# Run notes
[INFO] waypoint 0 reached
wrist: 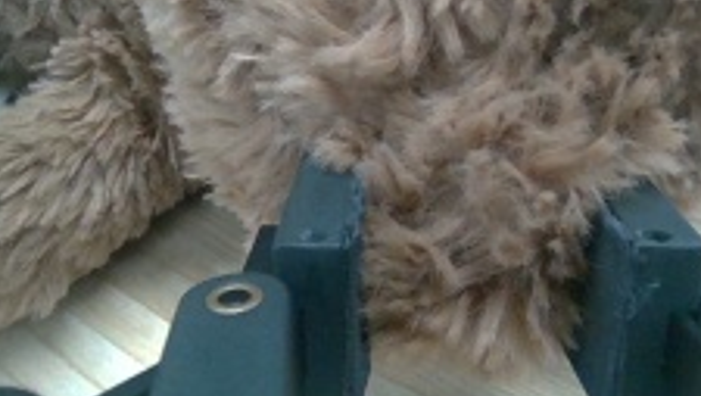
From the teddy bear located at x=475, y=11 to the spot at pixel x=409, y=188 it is 0.024 meters.
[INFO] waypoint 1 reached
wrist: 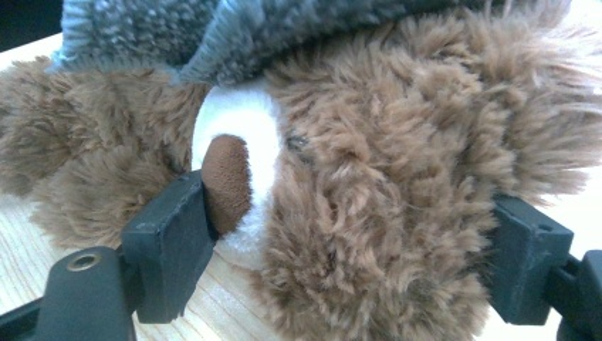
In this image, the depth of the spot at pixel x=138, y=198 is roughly 0.149 meters.
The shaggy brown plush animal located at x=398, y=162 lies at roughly 0.077 meters from the camera.
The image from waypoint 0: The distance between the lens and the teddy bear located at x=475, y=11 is 0.081 meters.
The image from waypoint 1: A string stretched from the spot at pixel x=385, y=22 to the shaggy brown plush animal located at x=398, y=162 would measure 0.035 meters.
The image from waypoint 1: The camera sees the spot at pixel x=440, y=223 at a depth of 0.077 meters.
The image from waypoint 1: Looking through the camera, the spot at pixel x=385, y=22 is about 0.077 meters away.
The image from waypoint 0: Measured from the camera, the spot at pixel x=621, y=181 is 0.083 meters away.
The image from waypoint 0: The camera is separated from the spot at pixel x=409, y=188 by 0.086 meters.
